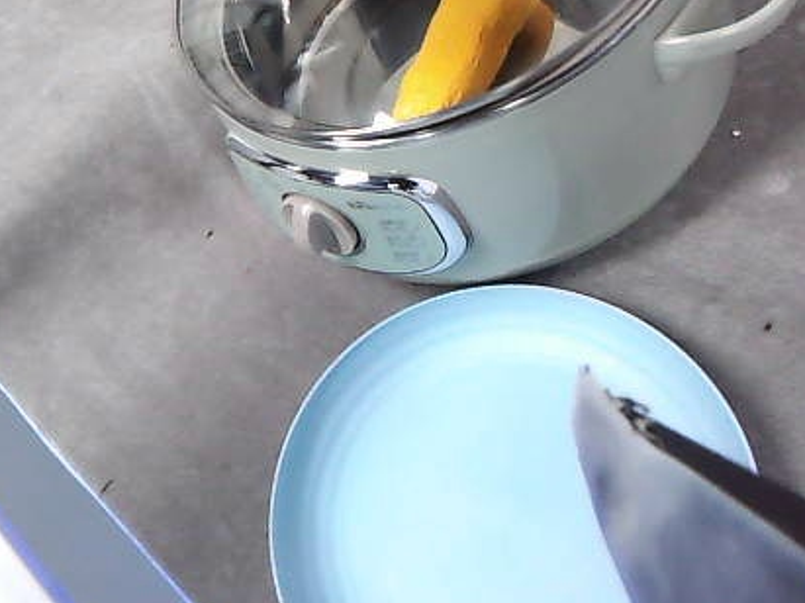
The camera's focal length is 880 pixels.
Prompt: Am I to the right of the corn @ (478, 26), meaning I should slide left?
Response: No

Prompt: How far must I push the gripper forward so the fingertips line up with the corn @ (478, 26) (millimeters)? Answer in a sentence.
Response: That'd be 311 millimetres.

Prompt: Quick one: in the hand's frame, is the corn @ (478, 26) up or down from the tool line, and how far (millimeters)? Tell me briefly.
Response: Target offset 15 millimetres up.

